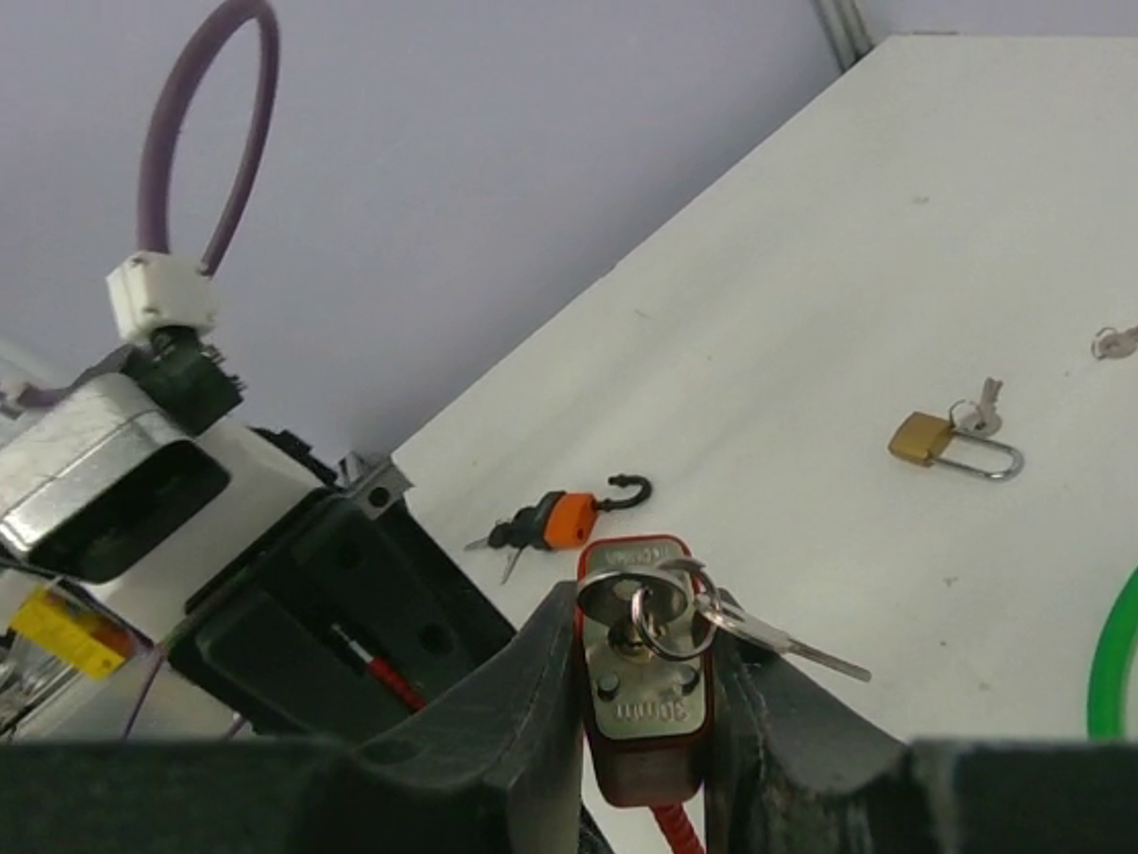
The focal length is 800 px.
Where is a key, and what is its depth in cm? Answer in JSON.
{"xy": [754, 625], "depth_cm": 11.3}
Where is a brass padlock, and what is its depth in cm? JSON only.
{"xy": [926, 435], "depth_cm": 45.5}
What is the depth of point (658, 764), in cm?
11.5
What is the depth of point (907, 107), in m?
0.726
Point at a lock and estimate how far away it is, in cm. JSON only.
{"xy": [649, 705], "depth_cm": 11.3}
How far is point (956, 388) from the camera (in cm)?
48.1
